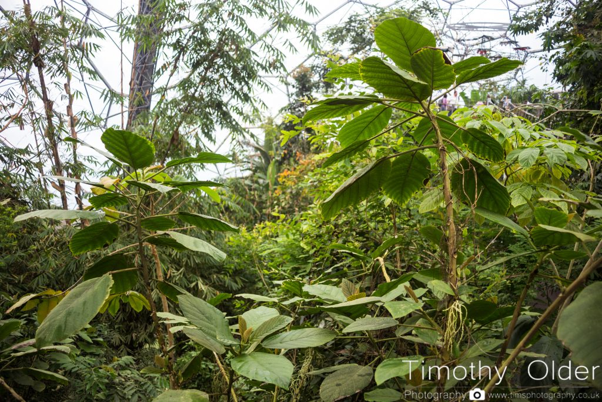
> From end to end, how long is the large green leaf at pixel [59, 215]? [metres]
0.37
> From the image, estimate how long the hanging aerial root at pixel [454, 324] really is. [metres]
0.17
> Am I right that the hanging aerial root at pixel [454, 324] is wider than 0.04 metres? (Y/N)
Y
